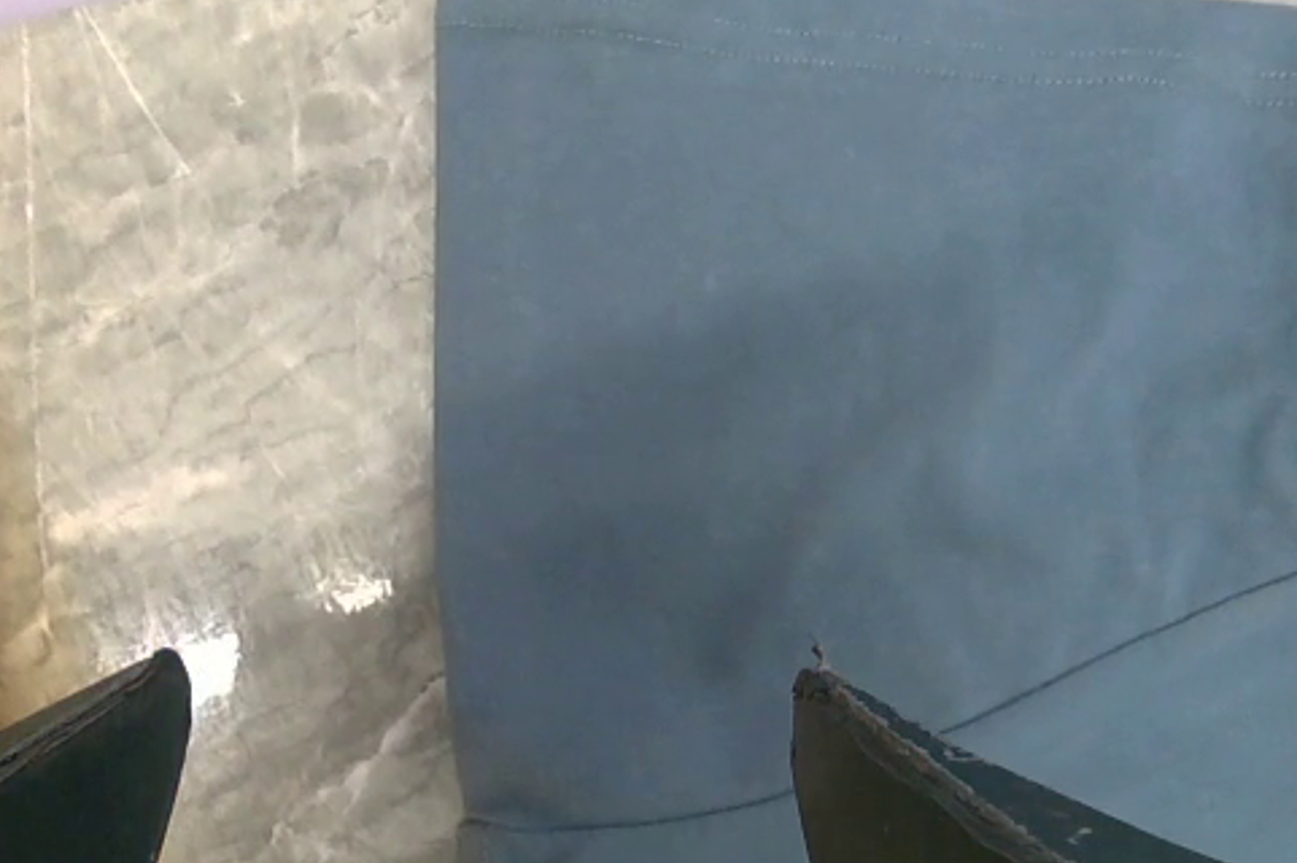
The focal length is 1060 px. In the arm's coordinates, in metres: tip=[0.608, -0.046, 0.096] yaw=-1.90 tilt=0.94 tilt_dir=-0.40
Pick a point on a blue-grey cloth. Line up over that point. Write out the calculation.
Blue-grey cloth: at (918, 327)
Spot straight below the gripper: (470, 667)
Gap right in the picture: about 0.098 m
Gap up in the picture: about 0.075 m
Picture right, in the arm's axes = (cos(yaw), sin(yaw)) = (cos(-1.90), sin(-1.90)) = (-0.323, -0.946)
Picture up, in the arm's axes = (-sin(yaw), cos(yaw)) = (0.946, -0.323)
Move = gap right * picture right + gap up * picture up = 0.098 * (-0.323, -0.946) + 0.075 * (0.946, -0.323) = (0.039, -0.117) m
Target = tip + move = (0.608, -0.046) + (0.039, -0.117) = (0.647, -0.163) m
Length of the move = sqrt(0.039^2 + (-0.117)^2) = 0.123 m
Lined up before moving (within 0.02 m)? 0.123 >= 0.02, so no
